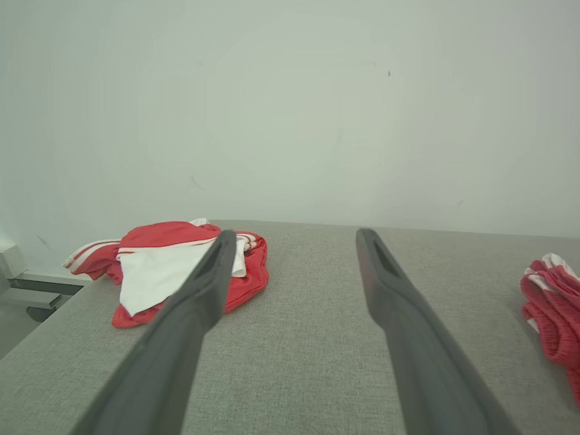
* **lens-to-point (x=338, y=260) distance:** 37.7 cm.
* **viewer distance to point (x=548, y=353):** 22.8 cm.
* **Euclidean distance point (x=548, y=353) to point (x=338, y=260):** 22.1 cm.
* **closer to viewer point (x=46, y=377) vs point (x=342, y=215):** Point (x=46, y=377).
